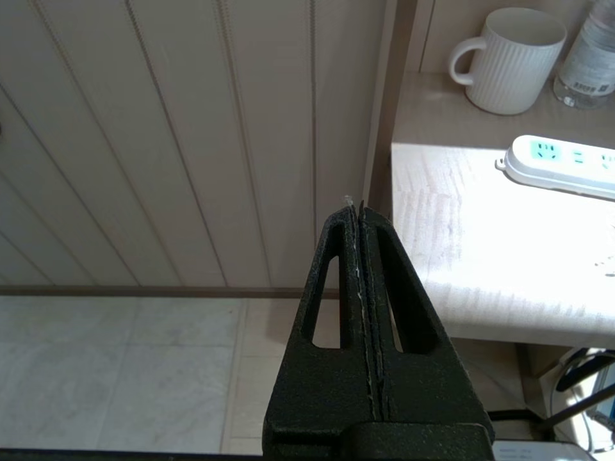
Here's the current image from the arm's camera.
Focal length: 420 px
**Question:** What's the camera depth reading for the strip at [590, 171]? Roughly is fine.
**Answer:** approximately 0.44 meters

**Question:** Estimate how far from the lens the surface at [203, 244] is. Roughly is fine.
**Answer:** approximately 1.06 meters

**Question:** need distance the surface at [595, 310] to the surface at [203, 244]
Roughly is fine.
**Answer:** approximately 0.86 meters

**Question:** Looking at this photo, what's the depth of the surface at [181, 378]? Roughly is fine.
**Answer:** approximately 1.12 meters

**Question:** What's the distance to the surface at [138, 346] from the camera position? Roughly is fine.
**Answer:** approximately 1.18 meters

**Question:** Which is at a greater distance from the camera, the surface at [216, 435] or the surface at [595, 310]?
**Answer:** the surface at [216, 435]

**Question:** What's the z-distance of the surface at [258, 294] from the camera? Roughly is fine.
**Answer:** approximately 1.25 meters

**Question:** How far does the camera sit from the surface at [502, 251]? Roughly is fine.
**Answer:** approximately 0.41 meters

